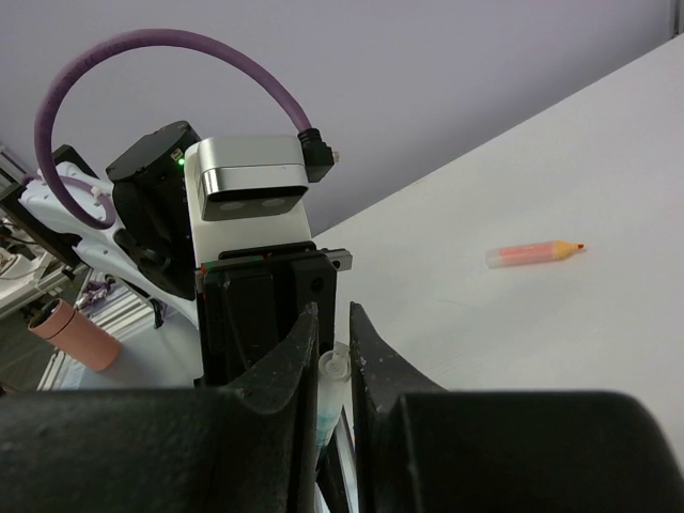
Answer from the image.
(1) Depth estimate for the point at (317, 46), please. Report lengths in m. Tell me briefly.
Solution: It's roughly 0.603 m from the lens.
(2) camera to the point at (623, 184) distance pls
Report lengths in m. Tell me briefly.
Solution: Depth: 0.494 m.
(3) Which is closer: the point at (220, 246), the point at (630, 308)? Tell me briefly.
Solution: It's the point at (220, 246).
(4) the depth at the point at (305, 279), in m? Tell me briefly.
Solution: Approximately 0.195 m.
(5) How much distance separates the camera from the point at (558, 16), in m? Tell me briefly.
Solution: It's about 0.644 m away.
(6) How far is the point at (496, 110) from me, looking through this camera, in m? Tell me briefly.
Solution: I'd say 0.716 m.
